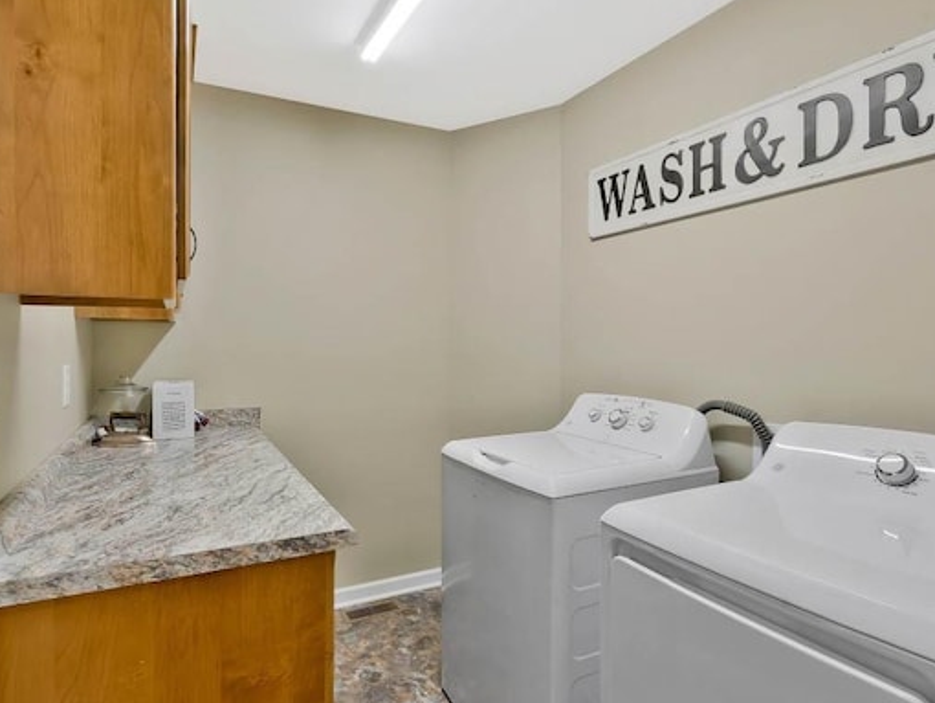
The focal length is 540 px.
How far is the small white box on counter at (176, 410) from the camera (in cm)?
205.1
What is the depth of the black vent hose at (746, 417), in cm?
164.1
